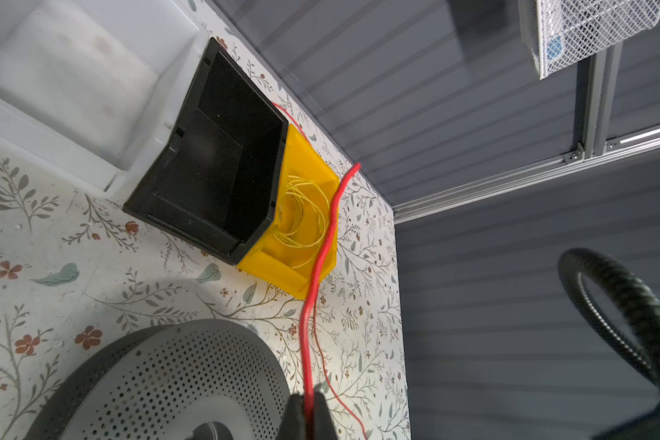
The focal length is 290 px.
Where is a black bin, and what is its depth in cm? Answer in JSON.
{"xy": [205, 192], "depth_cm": 34.0}
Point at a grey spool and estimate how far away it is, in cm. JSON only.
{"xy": [159, 422], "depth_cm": 19.5}
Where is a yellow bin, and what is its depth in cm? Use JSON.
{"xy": [271, 259], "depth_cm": 34.4}
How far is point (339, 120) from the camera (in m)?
0.636
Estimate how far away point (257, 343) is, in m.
0.276
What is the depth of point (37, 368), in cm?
20.2
